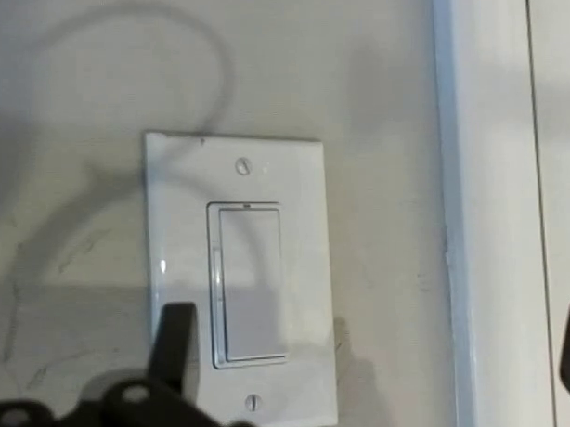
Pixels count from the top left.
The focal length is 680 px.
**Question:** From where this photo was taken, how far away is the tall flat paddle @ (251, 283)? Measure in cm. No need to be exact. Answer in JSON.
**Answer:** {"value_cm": 28}

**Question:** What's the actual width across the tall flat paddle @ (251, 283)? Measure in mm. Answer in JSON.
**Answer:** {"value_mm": 31}

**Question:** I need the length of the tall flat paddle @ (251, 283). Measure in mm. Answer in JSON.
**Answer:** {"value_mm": 65}

